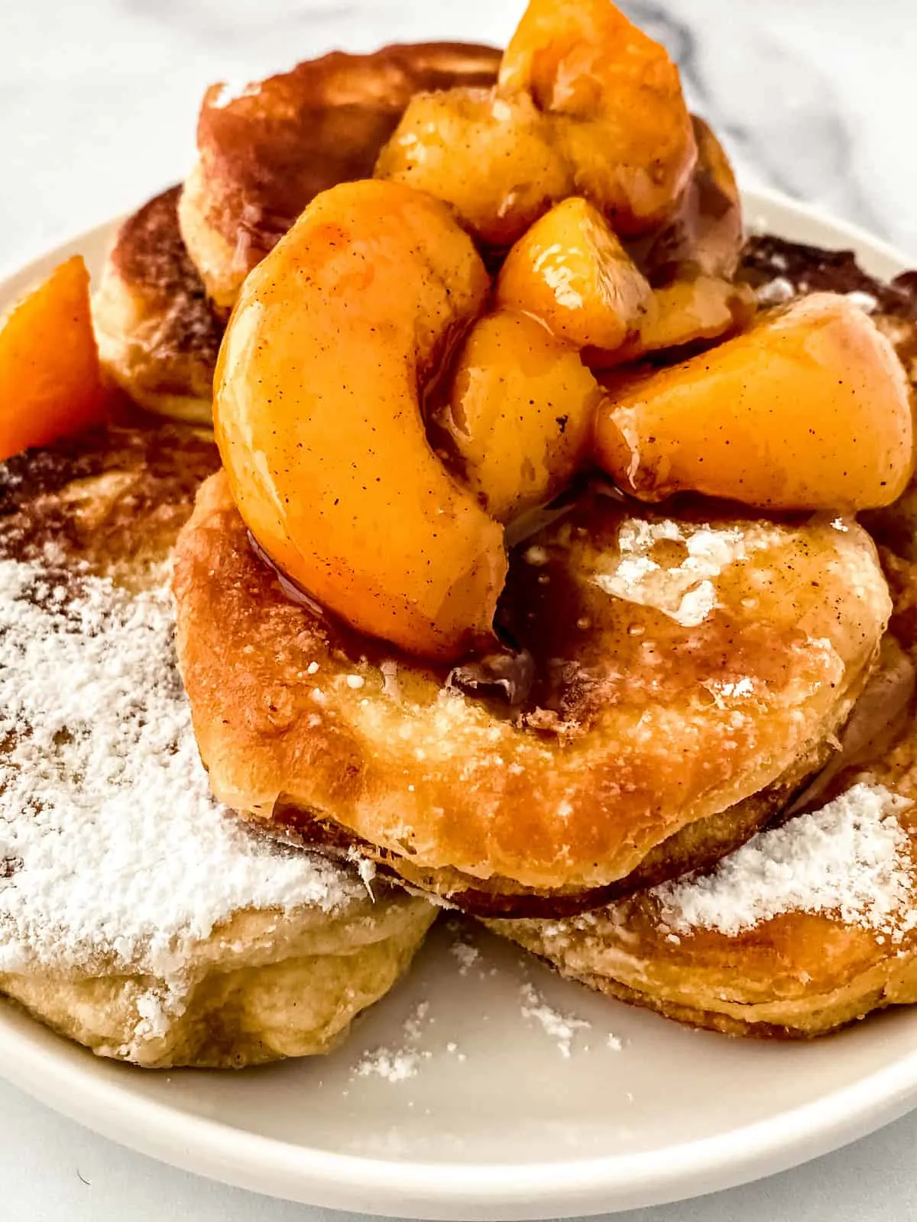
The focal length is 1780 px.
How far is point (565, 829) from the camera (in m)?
0.22
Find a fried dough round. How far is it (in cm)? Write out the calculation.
Pixel: (586, 725)
Edges: (199, 730), (874, 651)
Span in the image = √((874 - 199)² + (730 - 651)²) = 680 px
Real span ≈ 8.7 cm
Distance = focal length · real span / span in the image = 1780 · 8.7 / 680 = 22.8 cm
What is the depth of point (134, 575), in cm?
26.0
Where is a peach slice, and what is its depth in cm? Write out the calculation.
Pixel: (361, 415)
Edges: (332, 189), (394, 643)
Span in the image = √((394 - 332)² + (643 - 189)²) = 458 px
Real span ≈ 5.9 cm
Distance = focal length · real span / span in the image = 1780 · 5.9 / 458 = 22.9 cm
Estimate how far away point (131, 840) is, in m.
0.23
